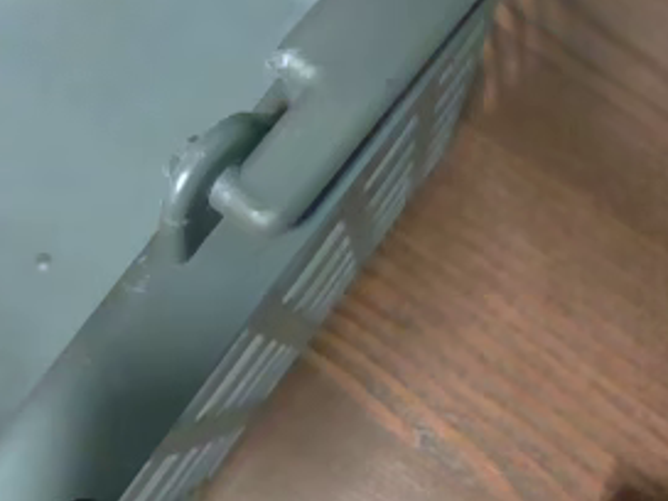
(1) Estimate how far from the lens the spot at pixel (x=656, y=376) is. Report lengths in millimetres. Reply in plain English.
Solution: The z-distance from the camera to the spot at pixel (x=656, y=376) is 352 millimeters.
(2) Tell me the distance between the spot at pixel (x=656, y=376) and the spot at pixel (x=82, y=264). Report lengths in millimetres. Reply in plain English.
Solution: Measured point to point, the spot at pixel (x=656, y=376) and the spot at pixel (x=82, y=264) are 270 millimeters apart.
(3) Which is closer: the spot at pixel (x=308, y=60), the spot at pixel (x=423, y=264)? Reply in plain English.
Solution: Of the spot at pixel (x=423, y=264) and the spot at pixel (x=308, y=60), the one nearer the lens is the spot at pixel (x=308, y=60).
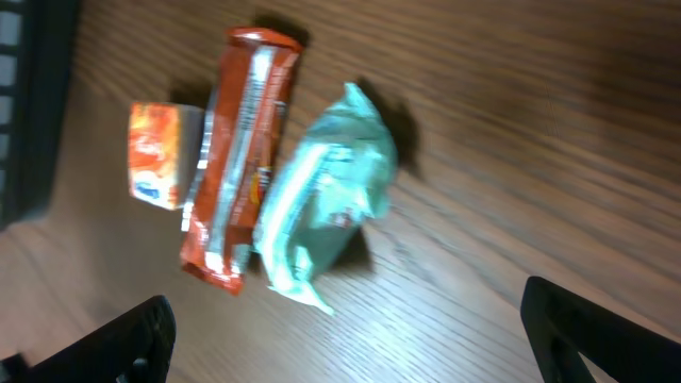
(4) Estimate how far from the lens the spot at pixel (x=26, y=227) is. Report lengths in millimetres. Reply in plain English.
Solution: The z-distance from the camera to the spot at pixel (x=26, y=227) is 420 millimeters.
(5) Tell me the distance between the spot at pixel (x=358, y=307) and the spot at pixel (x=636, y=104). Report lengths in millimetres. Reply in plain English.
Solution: Measured point to point, the spot at pixel (x=358, y=307) and the spot at pixel (x=636, y=104) are 168 millimeters apart.
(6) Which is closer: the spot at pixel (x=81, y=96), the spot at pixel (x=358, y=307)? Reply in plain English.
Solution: Of the spot at pixel (x=358, y=307) and the spot at pixel (x=81, y=96), the one nearer the lens is the spot at pixel (x=358, y=307).
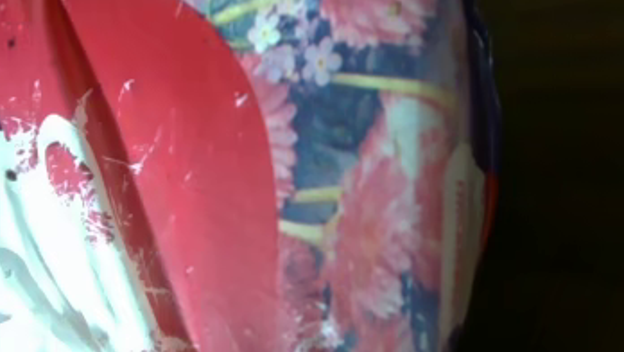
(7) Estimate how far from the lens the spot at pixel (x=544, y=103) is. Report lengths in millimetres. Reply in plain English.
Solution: The z-distance from the camera to the spot at pixel (x=544, y=103) is 95 millimeters.
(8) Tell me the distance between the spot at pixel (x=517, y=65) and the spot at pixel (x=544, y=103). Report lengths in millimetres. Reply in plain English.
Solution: Measured point to point, the spot at pixel (x=517, y=65) and the spot at pixel (x=544, y=103) are 8 millimeters apart.
